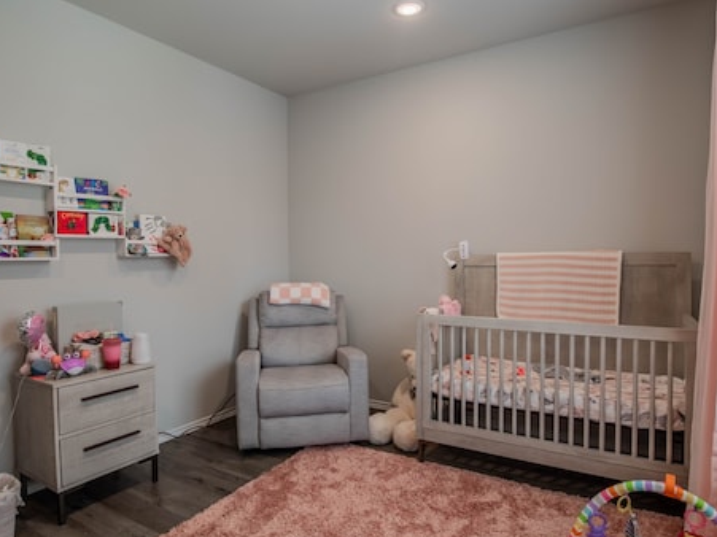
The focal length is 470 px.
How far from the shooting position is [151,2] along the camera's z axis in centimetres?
237

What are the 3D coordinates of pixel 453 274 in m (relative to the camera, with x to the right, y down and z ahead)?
(0.64, 0.04, 3.21)

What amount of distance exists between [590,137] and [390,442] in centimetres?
218

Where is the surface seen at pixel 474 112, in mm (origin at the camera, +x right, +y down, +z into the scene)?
(764, -1041, 3121)

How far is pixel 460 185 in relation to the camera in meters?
3.19

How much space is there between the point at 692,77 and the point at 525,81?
848 mm

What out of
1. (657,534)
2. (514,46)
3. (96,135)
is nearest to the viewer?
(657,534)

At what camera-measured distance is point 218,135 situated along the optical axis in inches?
128

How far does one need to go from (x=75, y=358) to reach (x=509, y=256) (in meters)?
2.46

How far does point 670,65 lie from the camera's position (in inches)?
102

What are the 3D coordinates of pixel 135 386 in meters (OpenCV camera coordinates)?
(-1.12, 0.59, 2.29)

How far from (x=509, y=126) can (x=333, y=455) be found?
229 centimetres

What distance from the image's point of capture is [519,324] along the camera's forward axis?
7.73 feet

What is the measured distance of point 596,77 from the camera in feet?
9.09

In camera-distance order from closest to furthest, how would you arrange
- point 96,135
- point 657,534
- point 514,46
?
1. point 657,534
2. point 96,135
3. point 514,46

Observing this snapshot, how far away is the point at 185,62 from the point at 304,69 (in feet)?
2.67

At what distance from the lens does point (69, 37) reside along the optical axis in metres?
2.36

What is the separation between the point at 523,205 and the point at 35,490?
312 cm

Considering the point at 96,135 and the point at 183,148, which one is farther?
the point at 183,148

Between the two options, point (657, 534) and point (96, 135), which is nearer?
point (657, 534)

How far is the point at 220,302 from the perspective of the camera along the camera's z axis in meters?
3.29

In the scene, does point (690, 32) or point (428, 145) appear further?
point (428, 145)

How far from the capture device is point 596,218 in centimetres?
280
